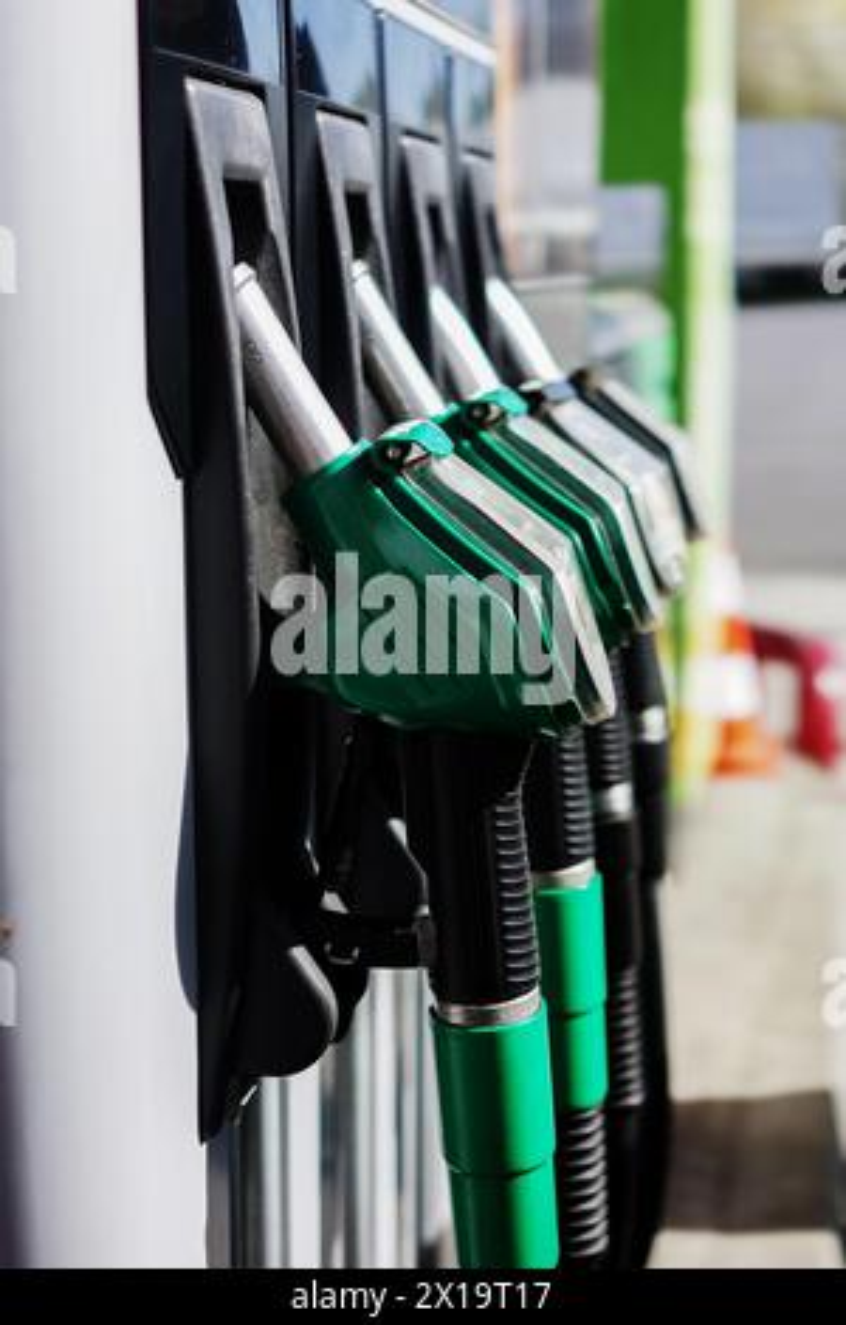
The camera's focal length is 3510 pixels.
Operator: What depth does the camera see the green fuel nozzle located at [432, 559] at in centimetres?
Robot: 175
